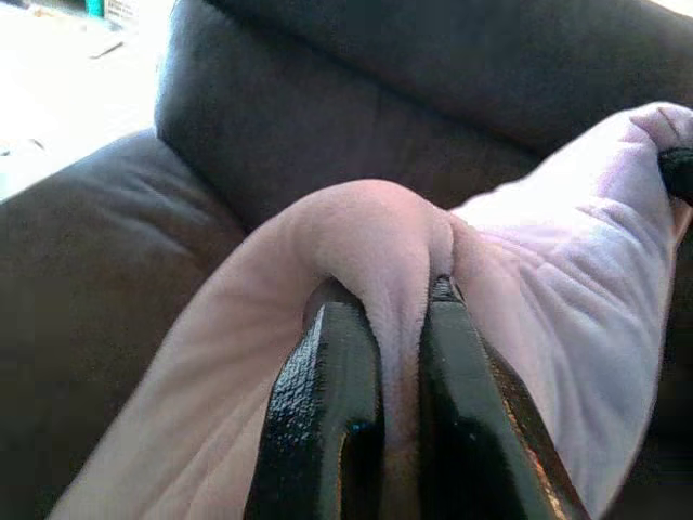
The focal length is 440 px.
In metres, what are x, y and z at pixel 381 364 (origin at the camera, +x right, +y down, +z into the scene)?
(0.005, 0.016, 0.067)

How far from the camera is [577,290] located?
15.8 cm

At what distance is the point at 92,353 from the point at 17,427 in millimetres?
66

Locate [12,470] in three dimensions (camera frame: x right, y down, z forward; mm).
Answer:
(-197, 121, 250)

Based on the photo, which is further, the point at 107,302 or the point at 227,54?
the point at 227,54

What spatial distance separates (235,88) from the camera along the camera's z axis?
0.496 metres

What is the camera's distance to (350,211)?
0.288 ft

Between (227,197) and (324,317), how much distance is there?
1.599 feet

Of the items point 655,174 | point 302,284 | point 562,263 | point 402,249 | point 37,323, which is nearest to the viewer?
point 402,249

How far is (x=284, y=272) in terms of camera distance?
0.340 feet

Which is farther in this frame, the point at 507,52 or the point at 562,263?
the point at 507,52

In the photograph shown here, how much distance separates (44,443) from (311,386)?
294 millimetres

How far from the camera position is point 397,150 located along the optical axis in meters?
0.527

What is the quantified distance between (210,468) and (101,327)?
28.2 cm

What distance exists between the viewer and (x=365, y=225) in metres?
0.084

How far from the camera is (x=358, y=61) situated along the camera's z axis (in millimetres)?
502

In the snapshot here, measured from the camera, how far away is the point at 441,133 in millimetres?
533

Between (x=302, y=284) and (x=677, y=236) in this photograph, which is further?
(x=677, y=236)

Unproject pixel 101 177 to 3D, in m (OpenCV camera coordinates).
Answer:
(-0.268, -0.091, 0.461)

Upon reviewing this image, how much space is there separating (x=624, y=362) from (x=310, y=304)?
0.415 feet

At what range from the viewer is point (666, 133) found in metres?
0.241

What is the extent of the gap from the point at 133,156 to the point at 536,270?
0.496 m

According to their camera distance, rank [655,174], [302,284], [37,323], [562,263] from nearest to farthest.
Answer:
1. [302,284]
2. [562,263]
3. [655,174]
4. [37,323]
